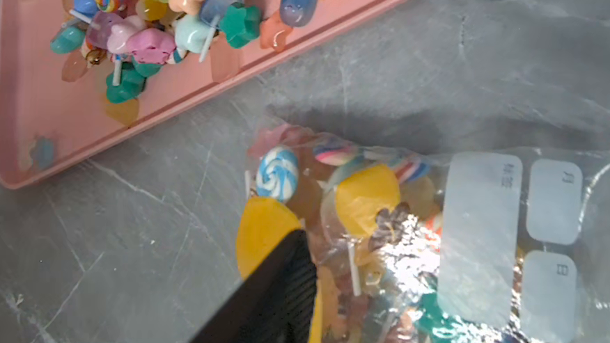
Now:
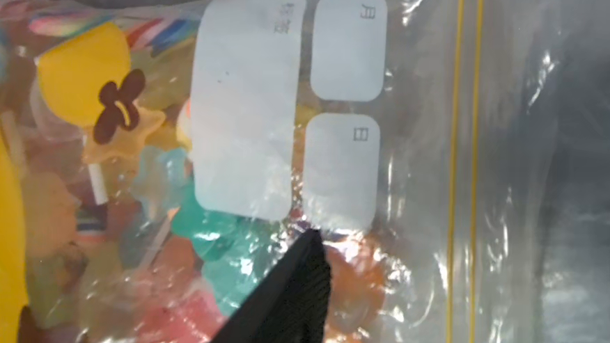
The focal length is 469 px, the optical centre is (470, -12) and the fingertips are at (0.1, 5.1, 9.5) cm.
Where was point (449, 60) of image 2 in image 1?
out of view
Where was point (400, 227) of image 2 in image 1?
out of view
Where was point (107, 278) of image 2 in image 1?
out of view
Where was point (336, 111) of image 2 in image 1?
[545, 250]
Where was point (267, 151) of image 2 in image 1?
[495, 274]
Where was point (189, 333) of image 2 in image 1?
out of view
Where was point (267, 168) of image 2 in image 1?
[493, 287]
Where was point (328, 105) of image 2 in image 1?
[539, 244]
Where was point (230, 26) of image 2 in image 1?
[469, 177]
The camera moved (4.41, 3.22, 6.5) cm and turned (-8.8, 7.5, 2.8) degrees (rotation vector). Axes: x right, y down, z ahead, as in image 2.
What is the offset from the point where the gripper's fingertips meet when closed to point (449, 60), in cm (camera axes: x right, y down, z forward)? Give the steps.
Match in image 1: out of view, so can't triangulate
Depth by eye ≈ 13.0 cm
Right of the camera = (x − centre x) × depth ÷ focal length = (449 − 470) × 13.0 ÷ 469 = -0.6 cm
Down from the camera = (y − centre y) × depth ÷ focal length = (60 − (-12)) × 13.0 ÷ 469 = 2.0 cm
Offset = (right, down, depth) − fingertips = (-0.6, 2.0, 13.0) − (0.1, 5.1, 9.5) = (-0.7, -3.1, 3.5) cm
Would the fingertips close on that exact spot? no
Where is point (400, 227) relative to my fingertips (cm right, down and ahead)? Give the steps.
Match in image 1: out of view, so can't triangulate
Depth by eye ≈ 12.9 cm
Right of the camera ≈ -1.9 cm
Down from the camera ≈ 6.1 cm
Offset = (right, down, depth) − fingertips = (-1.9, 6.1, 12.9) − (0.1, 5.1, 9.5) = (-2.0, 1.0, 3.4) cm
Would the fingertips close on that exact spot? no
